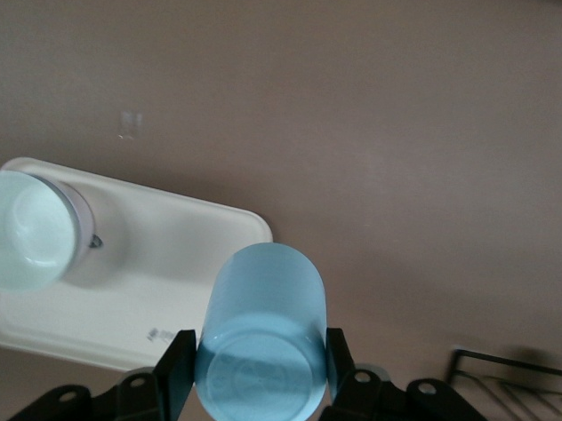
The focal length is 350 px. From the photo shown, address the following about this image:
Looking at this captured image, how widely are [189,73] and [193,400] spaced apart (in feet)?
1.261

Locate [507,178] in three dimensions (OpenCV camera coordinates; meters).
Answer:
(0.260, -0.037, 0.391)

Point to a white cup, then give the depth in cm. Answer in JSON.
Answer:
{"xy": [32, 230], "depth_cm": 37.3}

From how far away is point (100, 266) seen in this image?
0.396m

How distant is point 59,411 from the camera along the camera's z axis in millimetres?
97

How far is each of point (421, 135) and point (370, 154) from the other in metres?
0.061

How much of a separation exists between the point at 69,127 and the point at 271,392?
365 mm

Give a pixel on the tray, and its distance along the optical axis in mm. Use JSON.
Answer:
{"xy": [172, 264], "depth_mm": 396}

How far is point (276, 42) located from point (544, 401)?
545 mm

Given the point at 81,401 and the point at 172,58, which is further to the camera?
the point at 172,58

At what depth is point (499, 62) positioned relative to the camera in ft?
1.228

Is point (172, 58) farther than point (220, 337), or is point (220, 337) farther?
point (172, 58)

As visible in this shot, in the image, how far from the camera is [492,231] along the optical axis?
15.73 inches

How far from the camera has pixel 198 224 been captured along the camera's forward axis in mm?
391

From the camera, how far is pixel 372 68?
37.3cm

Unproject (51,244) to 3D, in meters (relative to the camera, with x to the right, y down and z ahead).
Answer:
(-0.252, 0.038, 0.375)

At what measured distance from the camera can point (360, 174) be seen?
1.272 feet

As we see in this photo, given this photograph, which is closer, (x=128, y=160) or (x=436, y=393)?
(x=436, y=393)

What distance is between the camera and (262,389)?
0.462ft
